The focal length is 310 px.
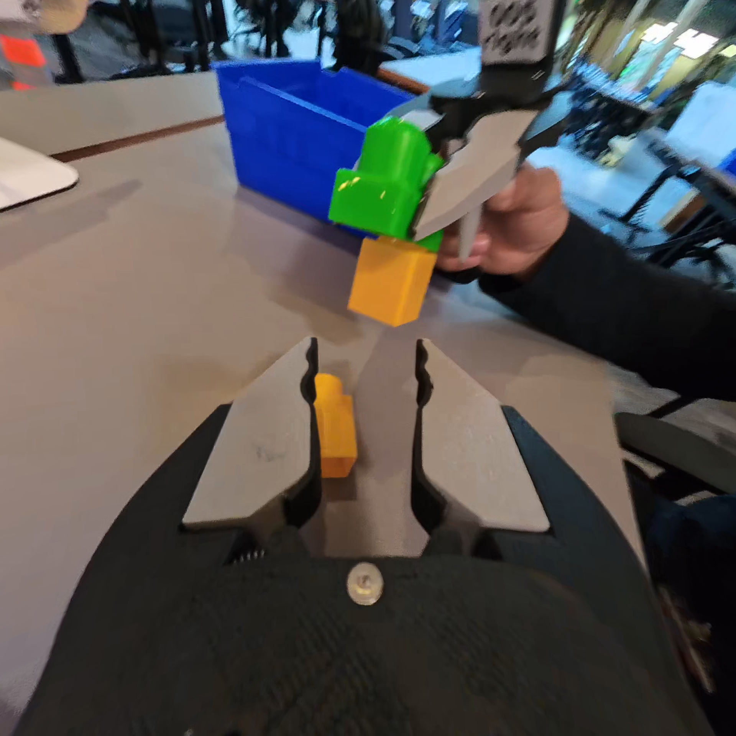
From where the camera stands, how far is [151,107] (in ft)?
1.456

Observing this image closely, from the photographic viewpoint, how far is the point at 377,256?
155mm

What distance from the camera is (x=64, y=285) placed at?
0.725 ft

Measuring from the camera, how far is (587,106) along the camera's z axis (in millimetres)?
4552

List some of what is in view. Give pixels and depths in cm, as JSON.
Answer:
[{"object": "small orange block", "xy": [334, 430], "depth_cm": 16.6}]

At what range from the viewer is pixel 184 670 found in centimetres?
4.1

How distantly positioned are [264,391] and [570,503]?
0.280ft

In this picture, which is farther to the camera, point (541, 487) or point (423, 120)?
point (423, 120)

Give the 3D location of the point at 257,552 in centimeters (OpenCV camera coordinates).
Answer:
(-2.4, 4.0, 6.7)

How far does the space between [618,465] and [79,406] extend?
0.367m

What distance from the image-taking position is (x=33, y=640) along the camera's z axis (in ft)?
0.386

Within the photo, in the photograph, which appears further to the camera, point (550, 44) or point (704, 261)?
point (704, 261)

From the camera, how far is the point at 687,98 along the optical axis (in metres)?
4.248

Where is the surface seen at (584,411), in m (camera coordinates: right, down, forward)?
(0.189, 0.038, 0.269)

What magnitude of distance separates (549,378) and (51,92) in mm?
691

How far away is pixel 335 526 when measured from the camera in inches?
6.58

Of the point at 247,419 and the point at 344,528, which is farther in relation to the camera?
the point at 344,528

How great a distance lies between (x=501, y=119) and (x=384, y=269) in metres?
0.095
